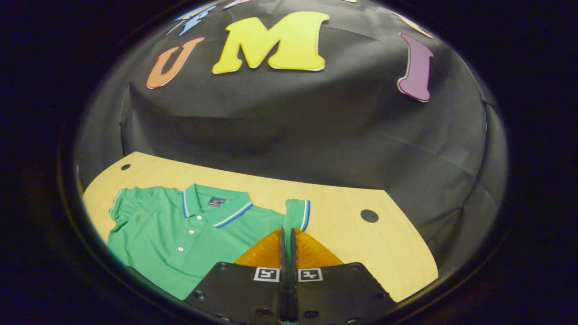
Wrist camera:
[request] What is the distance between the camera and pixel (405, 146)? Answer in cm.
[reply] 34.0 cm
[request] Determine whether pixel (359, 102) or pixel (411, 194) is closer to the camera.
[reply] pixel (359, 102)
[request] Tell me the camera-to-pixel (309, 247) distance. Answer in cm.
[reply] 10.1 cm
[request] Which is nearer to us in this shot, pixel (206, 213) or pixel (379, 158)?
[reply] pixel (206, 213)
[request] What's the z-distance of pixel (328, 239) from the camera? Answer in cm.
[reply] 24.0 cm
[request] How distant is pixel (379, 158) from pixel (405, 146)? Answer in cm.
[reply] 10.6 cm
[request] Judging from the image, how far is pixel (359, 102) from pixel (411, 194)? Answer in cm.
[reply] 40.1 cm
